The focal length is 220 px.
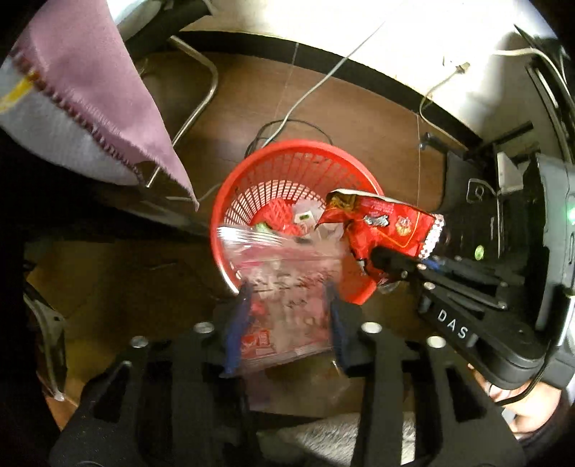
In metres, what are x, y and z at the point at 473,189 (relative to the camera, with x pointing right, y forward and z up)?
(0.784, 0.681, 0.173)

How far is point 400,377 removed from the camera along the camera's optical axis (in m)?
0.05

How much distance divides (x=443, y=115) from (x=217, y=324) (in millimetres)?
1125

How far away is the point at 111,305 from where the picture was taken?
1.830ft

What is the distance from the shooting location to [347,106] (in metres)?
0.73

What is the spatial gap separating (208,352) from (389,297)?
76.6 cm

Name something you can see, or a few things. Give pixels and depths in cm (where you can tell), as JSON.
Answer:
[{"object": "clear plastic bag", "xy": [283, 284]}, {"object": "wrapper", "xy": [385, 230], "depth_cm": 18.1}, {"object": "red mesh waste basket", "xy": [251, 187]}, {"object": "purple cloth", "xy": [89, 79]}]

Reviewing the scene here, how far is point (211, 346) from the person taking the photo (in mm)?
72

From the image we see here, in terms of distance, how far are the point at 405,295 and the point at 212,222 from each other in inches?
29.51

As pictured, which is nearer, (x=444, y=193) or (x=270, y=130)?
(x=270, y=130)

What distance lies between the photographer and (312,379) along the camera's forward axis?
63.5 cm

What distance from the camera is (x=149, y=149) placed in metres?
0.09

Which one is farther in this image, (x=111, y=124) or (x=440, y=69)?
(x=440, y=69)

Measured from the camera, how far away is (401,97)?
0.73 metres

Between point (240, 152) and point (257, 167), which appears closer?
point (257, 167)

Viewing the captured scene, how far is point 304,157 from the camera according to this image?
10.39 inches

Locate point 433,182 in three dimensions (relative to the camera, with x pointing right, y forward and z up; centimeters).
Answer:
(60.4, 76.4, 19.9)

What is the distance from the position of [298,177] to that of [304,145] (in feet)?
0.28
